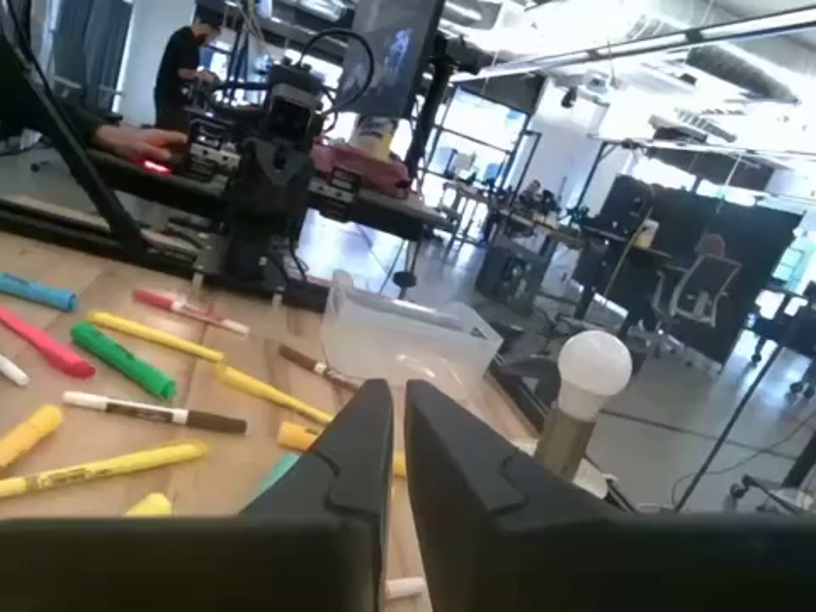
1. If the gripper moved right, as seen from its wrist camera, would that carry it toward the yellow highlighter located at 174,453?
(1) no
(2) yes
(1) no
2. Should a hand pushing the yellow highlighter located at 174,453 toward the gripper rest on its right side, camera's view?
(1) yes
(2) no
(2) no
